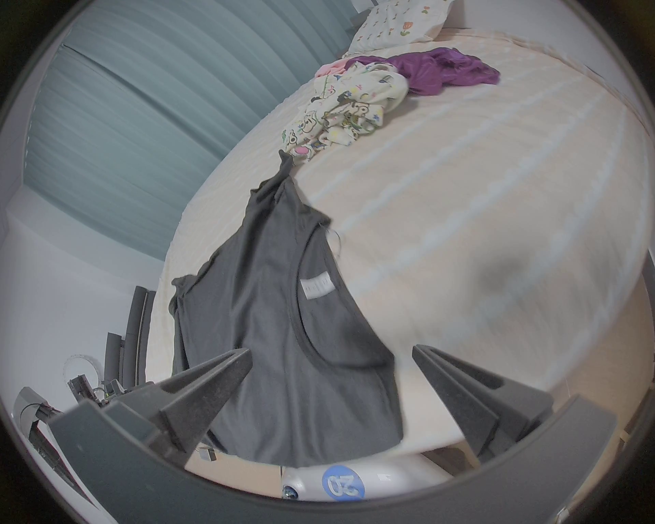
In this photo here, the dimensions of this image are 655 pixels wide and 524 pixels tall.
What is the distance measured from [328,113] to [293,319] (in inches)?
12.17

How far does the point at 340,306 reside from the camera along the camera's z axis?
16.6cm

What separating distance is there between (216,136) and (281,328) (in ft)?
5.472

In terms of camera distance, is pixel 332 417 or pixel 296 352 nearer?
pixel 332 417

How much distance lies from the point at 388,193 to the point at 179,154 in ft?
5.954

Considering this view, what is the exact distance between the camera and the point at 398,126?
21.7 cm

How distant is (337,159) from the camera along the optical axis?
25.8 centimetres

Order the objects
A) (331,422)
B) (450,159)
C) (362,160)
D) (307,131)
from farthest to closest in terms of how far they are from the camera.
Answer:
(307,131) → (362,160) → (450,159) → (331,422)

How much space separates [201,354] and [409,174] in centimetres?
44.8

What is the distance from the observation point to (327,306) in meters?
0.174

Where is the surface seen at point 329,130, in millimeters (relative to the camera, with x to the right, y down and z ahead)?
(4, -232, 266)

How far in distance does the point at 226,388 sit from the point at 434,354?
0.331ft

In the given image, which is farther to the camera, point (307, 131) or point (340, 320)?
point (307, 131)

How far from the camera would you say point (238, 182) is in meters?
0.505

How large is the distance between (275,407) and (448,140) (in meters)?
0.369

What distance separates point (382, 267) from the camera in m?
0.160

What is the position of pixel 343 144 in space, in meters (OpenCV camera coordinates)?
(0.028, -0.201, 0.266)

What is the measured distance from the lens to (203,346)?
278 mm

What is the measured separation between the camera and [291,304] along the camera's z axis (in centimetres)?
19.5

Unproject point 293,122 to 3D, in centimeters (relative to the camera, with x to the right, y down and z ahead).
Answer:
(-7.3, -31.1, 32.6)

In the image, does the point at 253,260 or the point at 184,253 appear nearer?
the point at 253,260

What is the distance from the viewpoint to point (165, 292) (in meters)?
0.611

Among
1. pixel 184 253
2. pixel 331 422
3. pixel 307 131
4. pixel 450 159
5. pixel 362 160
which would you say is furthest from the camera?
pixel 184 253
